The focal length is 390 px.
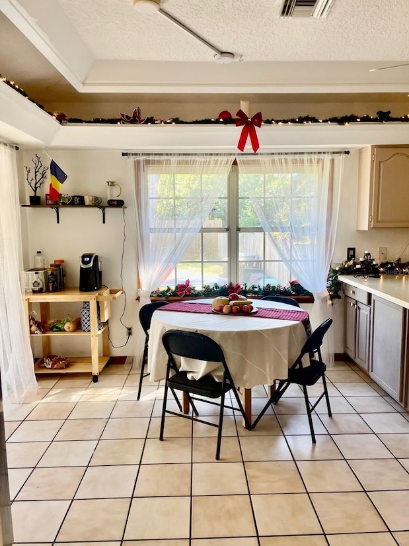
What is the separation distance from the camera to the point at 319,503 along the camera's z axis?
210 centimetres

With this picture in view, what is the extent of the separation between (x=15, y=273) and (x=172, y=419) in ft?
6.31

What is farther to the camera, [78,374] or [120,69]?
[78,374]

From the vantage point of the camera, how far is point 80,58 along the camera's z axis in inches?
113

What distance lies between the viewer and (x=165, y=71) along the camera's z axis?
3151 mm

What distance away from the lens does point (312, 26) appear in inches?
98.5

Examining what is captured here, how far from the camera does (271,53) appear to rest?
2.93 metres

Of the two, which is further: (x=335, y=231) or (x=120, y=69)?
(x=335, y=231)

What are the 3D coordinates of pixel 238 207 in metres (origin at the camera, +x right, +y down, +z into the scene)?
(0.37, -0.71, 4.19)

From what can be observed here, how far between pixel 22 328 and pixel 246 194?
2597 mm

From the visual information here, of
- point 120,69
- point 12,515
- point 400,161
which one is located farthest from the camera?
point 400,161

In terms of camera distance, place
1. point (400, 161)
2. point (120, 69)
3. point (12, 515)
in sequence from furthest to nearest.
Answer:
1. point (400, 161)
2. point (120, 69)
3. point (12, 515)

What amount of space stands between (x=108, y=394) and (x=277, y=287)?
203cm

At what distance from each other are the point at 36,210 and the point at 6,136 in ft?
3.02

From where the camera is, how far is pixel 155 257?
406 centimetres

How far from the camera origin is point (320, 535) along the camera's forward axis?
1891mm

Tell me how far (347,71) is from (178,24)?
1534 millimetres

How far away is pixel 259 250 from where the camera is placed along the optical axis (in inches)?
168

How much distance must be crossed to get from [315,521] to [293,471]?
40cm

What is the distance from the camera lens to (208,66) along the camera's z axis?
316cm

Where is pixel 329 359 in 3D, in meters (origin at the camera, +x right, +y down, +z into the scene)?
(1.34, 0.92, 4.15)

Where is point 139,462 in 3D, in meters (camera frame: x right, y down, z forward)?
(-0.42, 1.21, 2.48)

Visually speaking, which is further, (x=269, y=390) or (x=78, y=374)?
(x=78, y=374)
